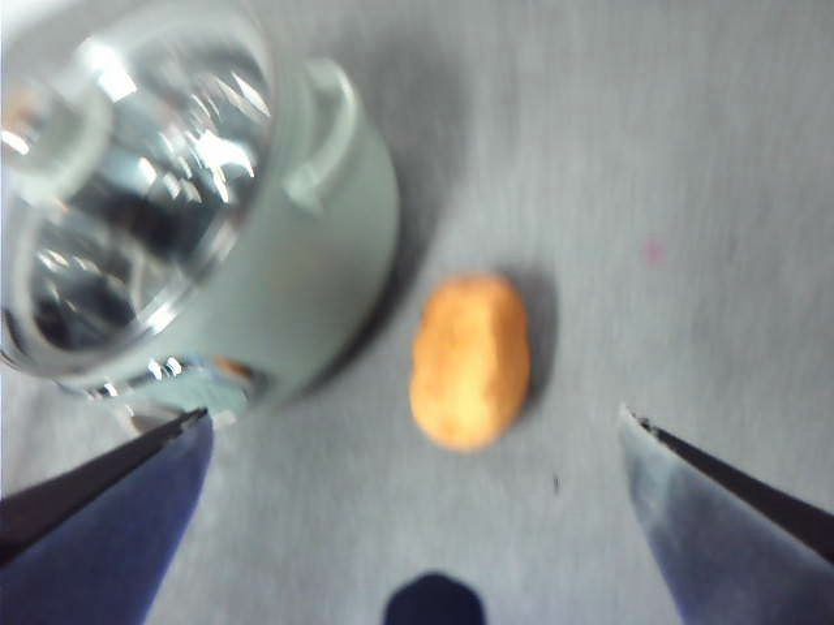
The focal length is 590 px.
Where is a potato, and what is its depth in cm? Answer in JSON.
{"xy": [471, 358], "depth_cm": 28.6}
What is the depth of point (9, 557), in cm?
6.5
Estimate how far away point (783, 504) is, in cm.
9.3
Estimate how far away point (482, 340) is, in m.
0.286
